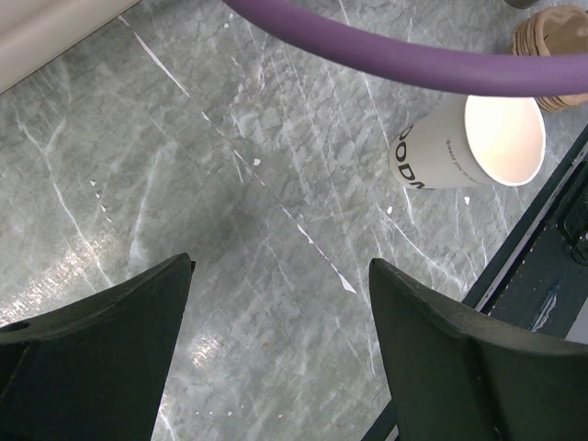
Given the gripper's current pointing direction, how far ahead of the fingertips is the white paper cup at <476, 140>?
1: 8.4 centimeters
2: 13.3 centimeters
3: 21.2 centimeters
2: 13.3 centimeters

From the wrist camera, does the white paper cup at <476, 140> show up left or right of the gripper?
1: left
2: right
2: right

